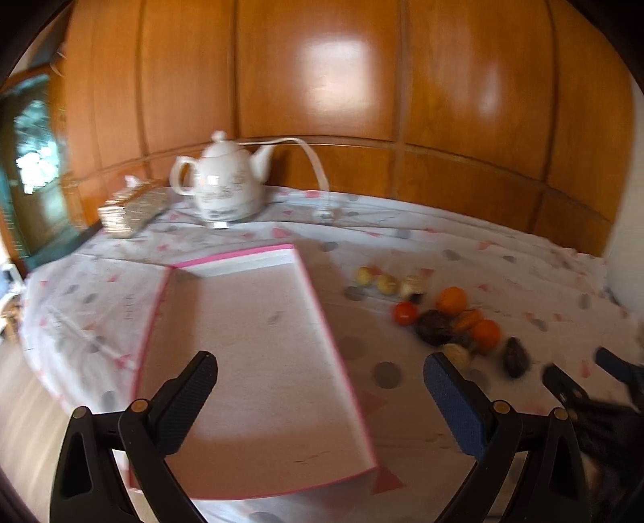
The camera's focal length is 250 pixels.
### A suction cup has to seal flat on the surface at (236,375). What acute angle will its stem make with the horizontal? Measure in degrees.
89

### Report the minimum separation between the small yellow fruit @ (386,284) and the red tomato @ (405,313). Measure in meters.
0.033

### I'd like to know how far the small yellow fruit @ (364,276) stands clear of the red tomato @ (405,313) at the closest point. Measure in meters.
0.055

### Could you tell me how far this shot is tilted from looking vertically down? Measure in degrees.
56

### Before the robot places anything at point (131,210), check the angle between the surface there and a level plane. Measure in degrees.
88

